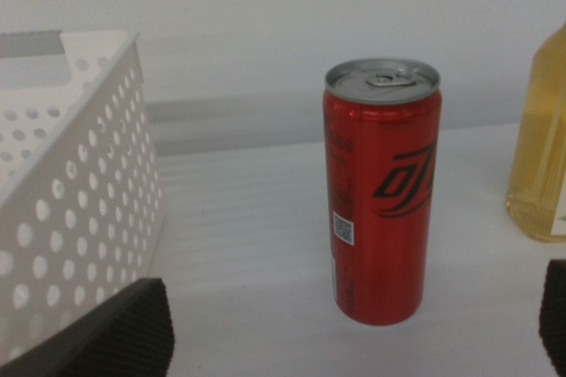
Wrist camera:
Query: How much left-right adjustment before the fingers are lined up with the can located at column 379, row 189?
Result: Right 17 millimeters
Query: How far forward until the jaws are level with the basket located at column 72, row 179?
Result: Around 94 millimeters
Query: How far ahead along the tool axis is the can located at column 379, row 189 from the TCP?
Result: Around 109 millimeters
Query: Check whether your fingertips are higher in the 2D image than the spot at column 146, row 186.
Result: No
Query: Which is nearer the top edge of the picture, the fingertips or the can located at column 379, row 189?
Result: The can located at column 379, row 189
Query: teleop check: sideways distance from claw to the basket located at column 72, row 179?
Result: Left 117 millimeters
